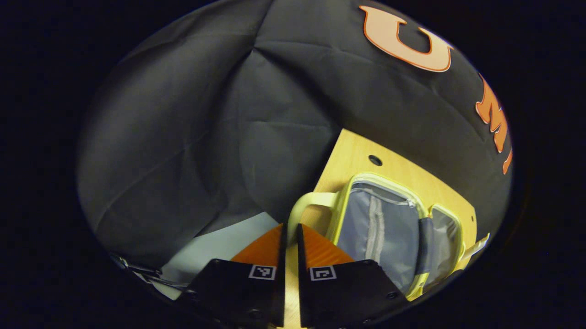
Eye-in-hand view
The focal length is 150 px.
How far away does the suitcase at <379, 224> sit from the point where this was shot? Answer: 20.1 centimeters
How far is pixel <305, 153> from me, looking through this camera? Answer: 55.2 centimeters
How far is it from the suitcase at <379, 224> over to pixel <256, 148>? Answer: 45.1 centimeters
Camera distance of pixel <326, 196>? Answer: 20.7 centimeters
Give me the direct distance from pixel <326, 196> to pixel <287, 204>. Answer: 50.6 centimeters
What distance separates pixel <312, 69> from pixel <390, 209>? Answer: 49.2 centimeters
